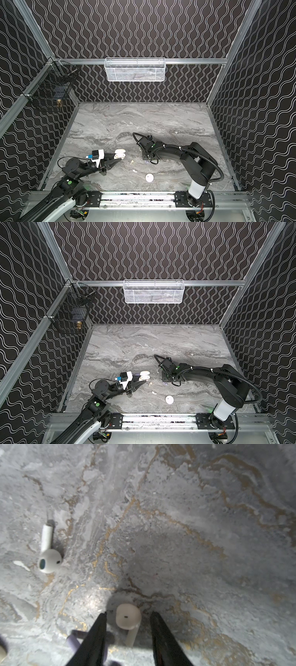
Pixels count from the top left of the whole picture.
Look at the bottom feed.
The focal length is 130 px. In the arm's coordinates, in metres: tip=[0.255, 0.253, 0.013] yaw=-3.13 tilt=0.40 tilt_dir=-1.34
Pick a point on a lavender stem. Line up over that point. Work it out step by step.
Lavender stem: pixel (73, 640)
Where the gripper would land: (127, 620)
Offset right in the image ≈ -0.043 m
Offset up in the image ≈ -0.018 m
Image right, in the arm's axes = (cos(yaw), sin(yaw)) = (cos(-3.13), sin(-3.13)) = (-1.000, -0.012)
Image up, in the arm's axes = (-sin(yaw), cos(yaw)) = (0.012, -1.000)
Move = offset right × image right + offset up × image up = -0.043 × (-1.000, -0.012) + (-0.018) × (0.012, -1.000) = (0.043, 0.019) m
Target = tip + move = (0.255, 0.253) + (0.043, 0.019) = (0.298, 0.272) m
Distance to move = √(0.043² + 0.019²) = 0.047 m
Lined up to begin with (within 0.02 m)? 0.047 ≥ 0.02, so no
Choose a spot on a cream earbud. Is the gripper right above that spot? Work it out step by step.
Cream earbud: pixel (128, 615)
Where the gripper would land: (127, 620)
Offset right in the image ≈ 0.000 m
Offset up in the image ≈ 0.003 m
Image right, in the arm's axes = (cos(yaw), sin(yaw)) = (cos(-3.13), sin(-3.13)) = (-1.000, -0.012)
Image up, in the arm's axes = (-sin(yaw), cos(yaw)) = (0.012, -1.000)
Move = offset right × image right + offset up × image up = 0.000 × (-1.000, -0.012) + 0.003 × (0.012, -1.000) = (0.000, -0.003) m
Target = tip + move = (0.255, 0.253) + (0.000, -0.003) = (0.255, 0.250) m
Distance to move = √(0.000² + (-0.003)²) = 0.003 m
Lined up (within 0.02 m)? 0.003 < 0.02, so yes
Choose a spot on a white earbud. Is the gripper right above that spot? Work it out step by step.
White earbud: pixel (49, 557)
Where the gripper would land: (127, 620)
Offset right in the image ≈ -0.051 m
Offset up in the image ≈ 0.045 m
Image right, in the arm's axes = (cos(yaw), sin(yaw)) = (cos(-3.13), sin(-3.13)) = (-1.000, -0.012)
Image up, in the arm's axes = (-sin(yaw), cos(yaw)) = (0.012, -1.000)
Move = offset right × image right + offset up × image up = -0.051 × (-1.000, -0.012) + 0.045 × (0.012, -1.000) = (0.052, -0.044) m
Target = tip + move = (0.255, 0.253) + (0.052, -0.044) = (0.307, 0.209) m
Distance to move = √(0.052² + (-0.044)²) = 0.068 m
Lined up (within 0.02 m)? 0.068 ≥ 0.02, so no
